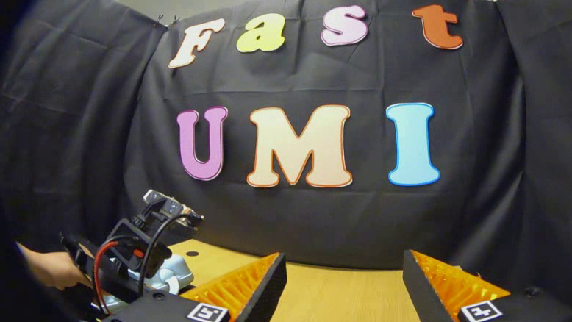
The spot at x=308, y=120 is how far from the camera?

Around 79.2 cm

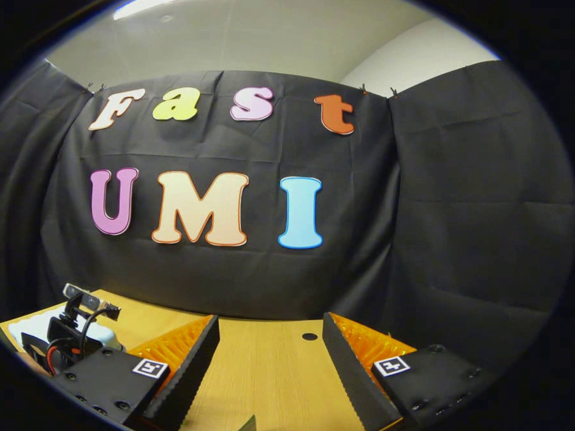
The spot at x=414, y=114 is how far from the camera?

Around 83.6 cm

